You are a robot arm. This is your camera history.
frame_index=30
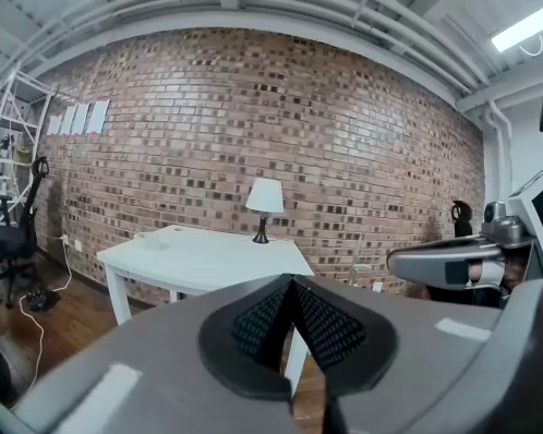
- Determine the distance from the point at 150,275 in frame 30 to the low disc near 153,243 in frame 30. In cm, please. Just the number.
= 19.8
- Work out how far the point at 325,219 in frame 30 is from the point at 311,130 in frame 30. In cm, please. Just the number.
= 61.6
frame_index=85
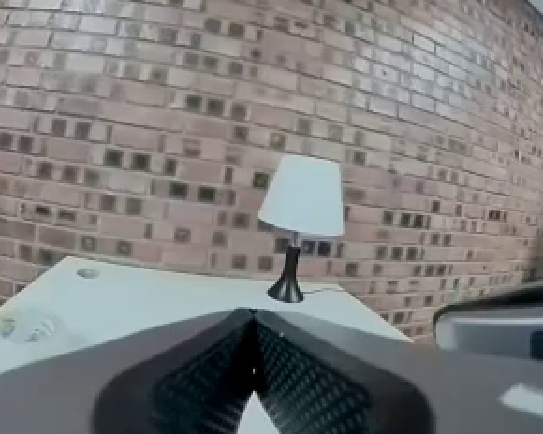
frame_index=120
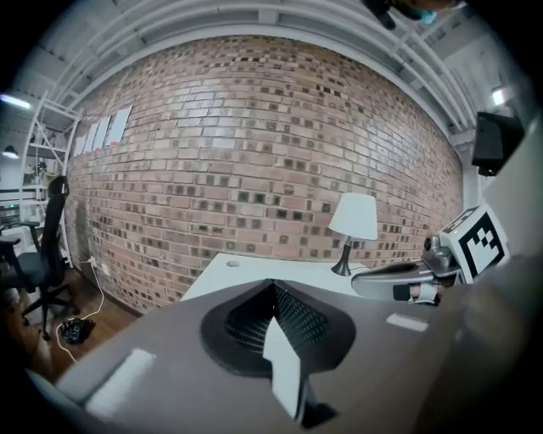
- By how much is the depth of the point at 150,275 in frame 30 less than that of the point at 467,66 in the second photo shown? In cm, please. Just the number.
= 49.1
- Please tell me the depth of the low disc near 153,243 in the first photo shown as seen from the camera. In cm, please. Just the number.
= 61.6
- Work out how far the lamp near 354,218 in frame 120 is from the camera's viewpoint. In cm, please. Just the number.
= 43.7
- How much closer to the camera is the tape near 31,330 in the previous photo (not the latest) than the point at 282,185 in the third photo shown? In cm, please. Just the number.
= 27.5
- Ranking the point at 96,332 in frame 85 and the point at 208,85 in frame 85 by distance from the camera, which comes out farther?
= point at 208,85 in frame 85
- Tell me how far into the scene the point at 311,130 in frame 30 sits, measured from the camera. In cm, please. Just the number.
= 97.8
